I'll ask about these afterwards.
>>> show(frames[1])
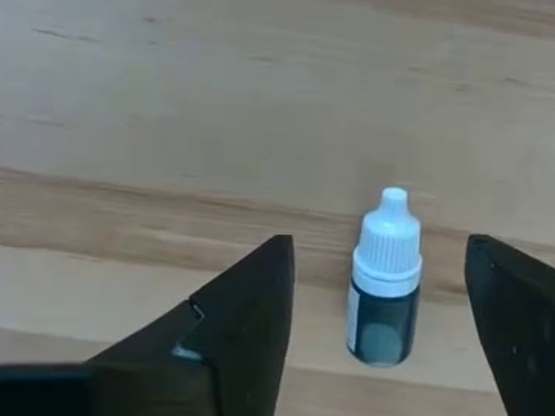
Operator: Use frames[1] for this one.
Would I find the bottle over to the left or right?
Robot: Right
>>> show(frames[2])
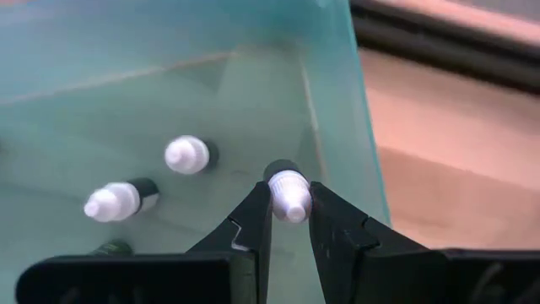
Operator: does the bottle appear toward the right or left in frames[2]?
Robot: Left
